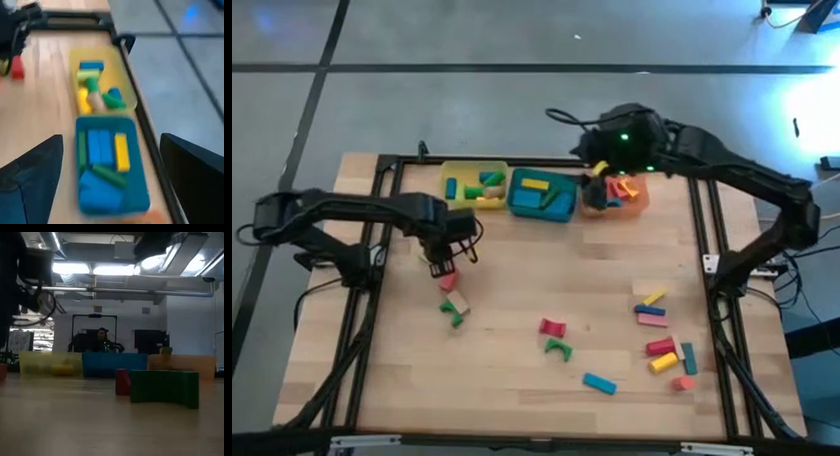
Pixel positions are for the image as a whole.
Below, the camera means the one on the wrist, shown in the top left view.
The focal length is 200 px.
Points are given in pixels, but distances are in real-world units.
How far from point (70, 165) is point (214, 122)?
1.58 meters

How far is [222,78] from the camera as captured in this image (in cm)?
201.1

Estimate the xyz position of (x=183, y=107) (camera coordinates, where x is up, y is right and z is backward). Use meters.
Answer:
(0.033, 0.571, -1.701)

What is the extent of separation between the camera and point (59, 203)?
0.38m

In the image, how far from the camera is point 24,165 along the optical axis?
6.8cm

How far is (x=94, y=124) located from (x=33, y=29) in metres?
0.35

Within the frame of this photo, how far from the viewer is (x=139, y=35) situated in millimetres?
1994

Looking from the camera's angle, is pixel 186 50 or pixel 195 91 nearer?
pixel 195 91

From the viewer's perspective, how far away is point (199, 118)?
5.555ft

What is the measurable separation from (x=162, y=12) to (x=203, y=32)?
49.8 cm

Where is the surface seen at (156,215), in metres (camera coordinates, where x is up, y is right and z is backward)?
(-0.181, 0.076, -0.363)

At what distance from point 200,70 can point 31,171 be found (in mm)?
2131

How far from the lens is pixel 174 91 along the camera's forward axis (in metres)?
1.76

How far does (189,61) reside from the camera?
6.559 ft

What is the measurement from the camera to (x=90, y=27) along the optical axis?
615 millimetres

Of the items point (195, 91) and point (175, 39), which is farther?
point (175, 39)

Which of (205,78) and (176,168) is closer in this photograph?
(176,168)

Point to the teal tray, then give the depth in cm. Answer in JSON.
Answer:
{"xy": [131, 202], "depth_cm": 39.5}
